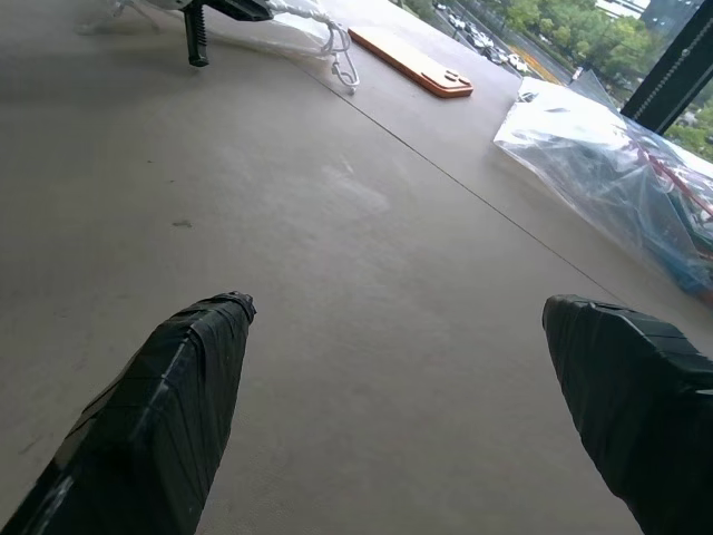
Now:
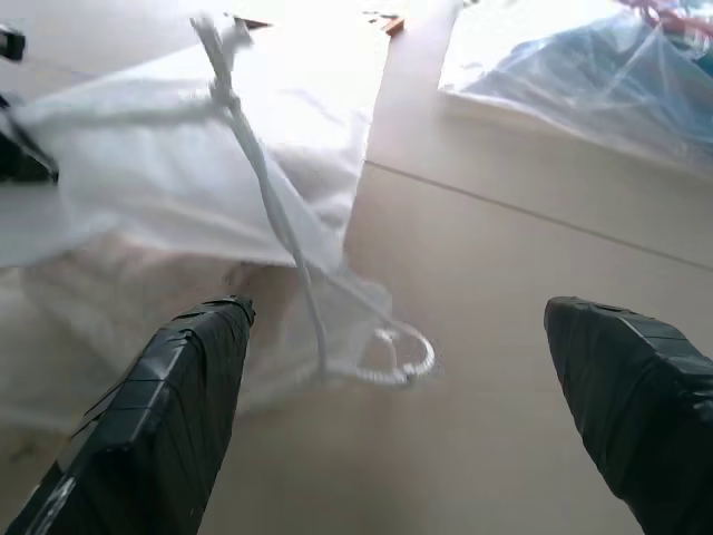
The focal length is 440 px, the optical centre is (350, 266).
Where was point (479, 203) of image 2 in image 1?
[501, 221]
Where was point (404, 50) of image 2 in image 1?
[469, 109]
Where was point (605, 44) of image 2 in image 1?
[609, 163]
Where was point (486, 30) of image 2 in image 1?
[534, 119]
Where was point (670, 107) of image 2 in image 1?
[639, 216]
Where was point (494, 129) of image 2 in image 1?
[520, 184]
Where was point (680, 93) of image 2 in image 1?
[648, 209]
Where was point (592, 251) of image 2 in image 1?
[566, 277]
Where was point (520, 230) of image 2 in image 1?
[524, 246]
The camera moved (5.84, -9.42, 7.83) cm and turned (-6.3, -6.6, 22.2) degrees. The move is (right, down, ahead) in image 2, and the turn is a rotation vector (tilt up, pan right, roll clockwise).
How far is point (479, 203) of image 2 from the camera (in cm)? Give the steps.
In image 1: (501, 221)
Lens distortion: small
With the camera's turn undone = (501, 221) rotated by (6.3, 6.6, -22.2) degrees = (523, 101)
Parallax in y = 101 - 203 = -102 px
Pixels from centre = 101 - 266 = -165 px
Depth = (focal length · move down - pixels from centre · move ahead) / parallax = (440 · (-9.42) - (-165) · 7.83) / (-102) = (-4144.8 - (-1291.95)) / (-102) = -2852.85 / (-102) = 28.0 cm
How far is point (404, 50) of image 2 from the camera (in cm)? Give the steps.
In image 1: (469, 109)
Lens distortion: small
With the camera's turn undone = (469, 109) rotated by (6.3, 6.6, -22.2) degrees = (447, 0)
Parallax in y = 0 - 50 = -50 px
Pixels from centre = 0 - 266 = -266 px
Depth = (focal length · move down - pixels from centre · move ahead) / parallax = (440 · (-9.42) - (-266) · 7.83) / (-50) = (-4144.8 - (-2082.78)) / (-50) = -2062.02 / (-50) = 41.2 cm
